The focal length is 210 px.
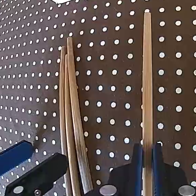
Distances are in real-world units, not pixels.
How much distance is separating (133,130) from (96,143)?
3.5cm

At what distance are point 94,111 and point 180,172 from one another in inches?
4.09

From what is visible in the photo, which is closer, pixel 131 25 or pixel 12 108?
pixel 131 25

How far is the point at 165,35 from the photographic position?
155 millimetres

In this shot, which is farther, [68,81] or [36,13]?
[36,13]

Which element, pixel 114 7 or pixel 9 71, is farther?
pixel 9 71

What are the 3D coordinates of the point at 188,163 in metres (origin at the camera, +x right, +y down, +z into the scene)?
(0.061, 0.046, 0.130)

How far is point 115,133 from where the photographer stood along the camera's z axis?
16.7 cm

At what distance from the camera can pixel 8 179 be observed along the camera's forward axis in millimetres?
241

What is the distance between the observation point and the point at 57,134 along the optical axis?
0.662 feet

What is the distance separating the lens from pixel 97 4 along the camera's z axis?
20.3cm

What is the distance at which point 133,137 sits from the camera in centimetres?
15.8

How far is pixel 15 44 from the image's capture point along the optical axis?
27.3 cm

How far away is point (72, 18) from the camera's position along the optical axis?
0.717 ft

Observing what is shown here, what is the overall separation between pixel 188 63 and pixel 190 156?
0.067 metres

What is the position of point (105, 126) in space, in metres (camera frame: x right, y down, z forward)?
(0.006, 0.023, 0.173)

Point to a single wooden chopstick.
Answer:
(146,77)

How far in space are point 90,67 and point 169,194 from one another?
13.8 cm
